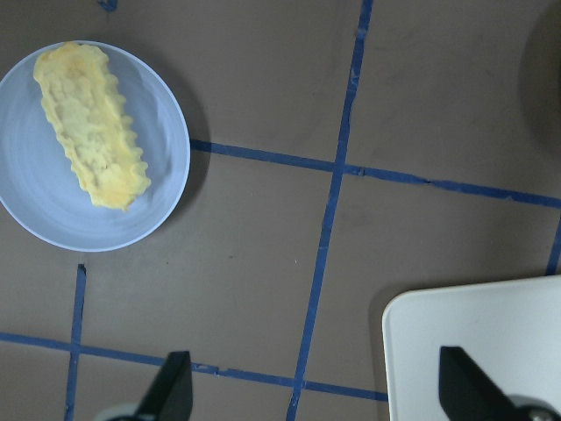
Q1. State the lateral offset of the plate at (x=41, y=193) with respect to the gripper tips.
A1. 25.7 centimeters left

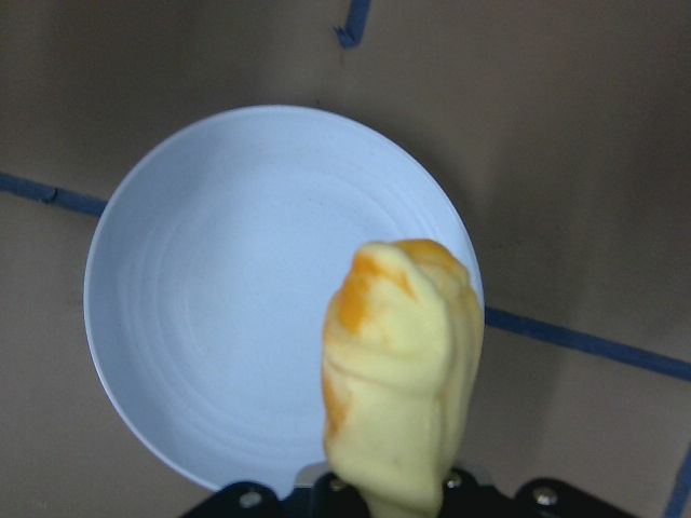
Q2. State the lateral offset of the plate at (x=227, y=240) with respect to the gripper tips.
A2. 7.7 centimeters left

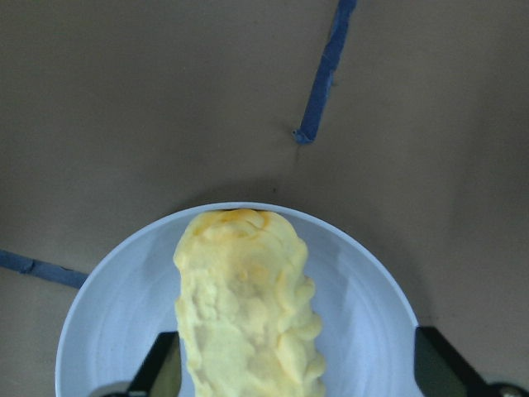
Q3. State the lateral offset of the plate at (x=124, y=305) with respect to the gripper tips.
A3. 9.3 centimeters left

